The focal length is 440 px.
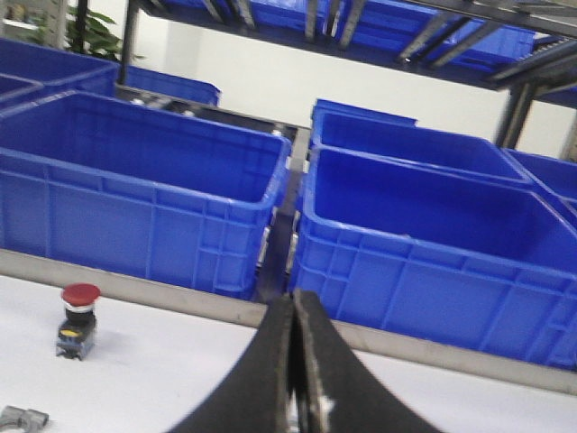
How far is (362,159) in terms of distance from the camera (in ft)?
2.739

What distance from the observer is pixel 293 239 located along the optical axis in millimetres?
793

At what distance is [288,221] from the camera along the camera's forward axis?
859mm

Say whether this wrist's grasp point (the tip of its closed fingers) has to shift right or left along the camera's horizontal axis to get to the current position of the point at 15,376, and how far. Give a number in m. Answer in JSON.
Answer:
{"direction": "left", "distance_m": 0.274}

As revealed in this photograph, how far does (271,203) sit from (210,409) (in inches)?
19.85

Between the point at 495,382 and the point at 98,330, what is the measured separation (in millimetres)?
524

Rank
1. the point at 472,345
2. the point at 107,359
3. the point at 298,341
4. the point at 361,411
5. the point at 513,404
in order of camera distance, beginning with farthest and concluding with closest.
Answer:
the point at 472,345 → the point at 513,404 → the point at 107,359 → the point at 298,341 → the point at 361,411

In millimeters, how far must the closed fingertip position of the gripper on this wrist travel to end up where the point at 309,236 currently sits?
451

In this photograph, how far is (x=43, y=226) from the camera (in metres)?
0.599

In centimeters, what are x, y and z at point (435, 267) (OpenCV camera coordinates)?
(18.8, 7.7, 56.2)

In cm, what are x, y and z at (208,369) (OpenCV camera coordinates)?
(-8.9, 18.9, 51.8)

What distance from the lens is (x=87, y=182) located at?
1.847ft

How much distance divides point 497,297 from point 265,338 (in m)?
0.565

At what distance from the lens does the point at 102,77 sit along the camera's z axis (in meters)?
1.033

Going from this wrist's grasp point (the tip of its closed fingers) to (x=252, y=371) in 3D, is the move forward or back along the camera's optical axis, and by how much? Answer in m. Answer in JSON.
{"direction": "back", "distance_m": 0.039}

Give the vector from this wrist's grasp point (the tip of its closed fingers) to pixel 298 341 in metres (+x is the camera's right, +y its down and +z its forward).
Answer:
(0.000, -0.004, -0.025)

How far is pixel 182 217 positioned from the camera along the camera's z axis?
571 millimetres

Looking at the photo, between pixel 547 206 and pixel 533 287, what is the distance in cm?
29.0

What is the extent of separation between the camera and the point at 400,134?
112.2cm

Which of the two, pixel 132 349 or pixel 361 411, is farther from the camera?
pixel 132 349

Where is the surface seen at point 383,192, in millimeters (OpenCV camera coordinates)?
(189, -26, 859)

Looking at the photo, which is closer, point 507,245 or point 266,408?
point 266,408

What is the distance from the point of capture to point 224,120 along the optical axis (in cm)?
148.3

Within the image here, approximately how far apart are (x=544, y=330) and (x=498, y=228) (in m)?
0.311

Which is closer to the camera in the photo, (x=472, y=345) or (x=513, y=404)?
(x=513, y=404)

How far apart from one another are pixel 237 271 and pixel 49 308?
0.790ft

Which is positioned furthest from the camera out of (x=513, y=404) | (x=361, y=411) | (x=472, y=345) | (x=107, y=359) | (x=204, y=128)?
(x=204, y=128)
